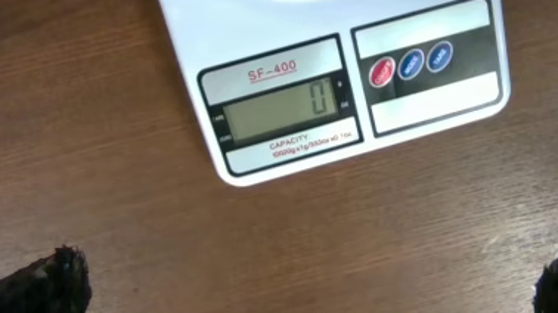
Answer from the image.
How far are the fingers' ends from the blue button at x=440, y=53? No need to be exact. Use a full sentence. Answer: The gap between the jaw tips and the blue button at x=440, y=53 is about 6 in.
Distance from the jaw tips to the red button at x=384, y=68 along the approach axis? No need to be exact. Use a full sentence. Answer: The forward distance from the fingertips along the gripper's pointing direction to the red button at x=384, y=68 is 6 in.
The red button at x=384, y=68 is to the right of the end effector, true? (Y/N) Answer: Y
what's the forward distance to the white scale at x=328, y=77 from the fingertips along the gripper's axis
No need to be exact. Use a full sentence. Answer: Moving straight along its axis, the tool tip reaches the level of the white scale after 6 in.
